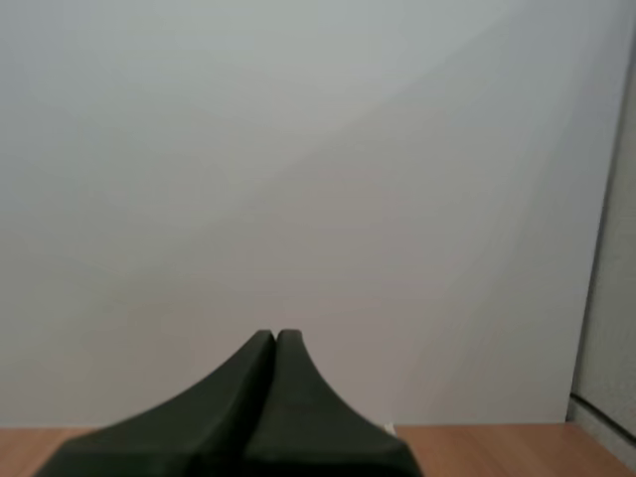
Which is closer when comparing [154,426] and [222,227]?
[154,426]

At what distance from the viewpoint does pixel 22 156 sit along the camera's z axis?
39.7 cm

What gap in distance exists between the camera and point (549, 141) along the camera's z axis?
466 millimetres

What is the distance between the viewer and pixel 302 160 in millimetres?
435

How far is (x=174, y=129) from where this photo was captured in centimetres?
41.3

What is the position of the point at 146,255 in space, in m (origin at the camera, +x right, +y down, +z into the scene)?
(-0.198, 0.016, 0.432)

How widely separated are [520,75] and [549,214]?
173 mm

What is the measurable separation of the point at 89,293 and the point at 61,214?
93 millimetres

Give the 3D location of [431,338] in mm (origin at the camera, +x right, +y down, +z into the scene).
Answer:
(139, 123, 491)

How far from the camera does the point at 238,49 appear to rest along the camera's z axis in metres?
0.409

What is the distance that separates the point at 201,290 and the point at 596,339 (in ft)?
1.647

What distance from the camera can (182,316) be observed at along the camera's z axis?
44.9 cm

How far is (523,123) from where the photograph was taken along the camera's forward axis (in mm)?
459

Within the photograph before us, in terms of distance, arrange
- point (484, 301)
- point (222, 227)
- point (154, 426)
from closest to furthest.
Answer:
point (154, 426)
point (222, 227)
point (484, 301)

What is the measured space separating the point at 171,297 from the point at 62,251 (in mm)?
126

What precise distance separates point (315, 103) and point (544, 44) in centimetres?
28.0

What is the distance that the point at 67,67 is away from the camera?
1.277 ft

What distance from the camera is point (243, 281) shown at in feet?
1.478

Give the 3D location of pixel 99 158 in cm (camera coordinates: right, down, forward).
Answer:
(-23.7, -8.9, 40.8)

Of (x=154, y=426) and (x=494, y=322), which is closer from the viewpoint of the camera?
(x=154, y=426)

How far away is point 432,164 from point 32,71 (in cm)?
43.6

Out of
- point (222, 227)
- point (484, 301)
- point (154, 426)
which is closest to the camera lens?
point (154, 426)
